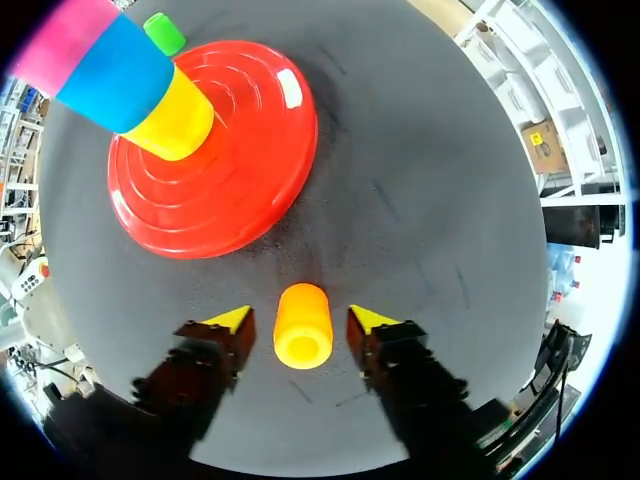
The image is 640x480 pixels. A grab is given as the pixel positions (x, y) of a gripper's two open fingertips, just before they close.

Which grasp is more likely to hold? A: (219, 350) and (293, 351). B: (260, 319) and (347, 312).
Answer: B

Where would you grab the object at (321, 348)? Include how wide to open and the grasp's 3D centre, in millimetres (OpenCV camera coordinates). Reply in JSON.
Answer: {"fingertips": [[259, 313], [346, 317]], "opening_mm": 50, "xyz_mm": [-3, 47, 112]}

